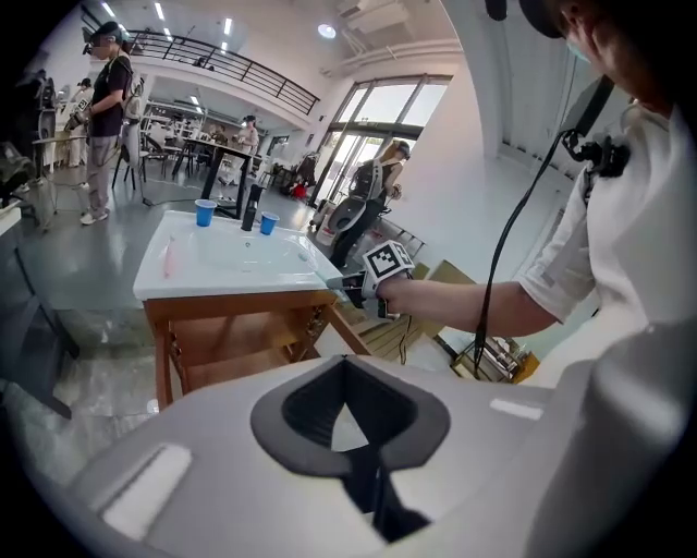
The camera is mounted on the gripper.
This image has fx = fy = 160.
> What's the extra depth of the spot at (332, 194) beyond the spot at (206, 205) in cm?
350 cm.
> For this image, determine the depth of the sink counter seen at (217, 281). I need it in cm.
31 cm.
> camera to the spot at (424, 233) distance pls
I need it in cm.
224 cm.
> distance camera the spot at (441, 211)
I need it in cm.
206 cm.
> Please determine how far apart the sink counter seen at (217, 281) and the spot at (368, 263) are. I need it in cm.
33 cm.
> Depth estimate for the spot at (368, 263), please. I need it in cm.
32 cm.
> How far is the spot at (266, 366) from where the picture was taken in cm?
79 cm.
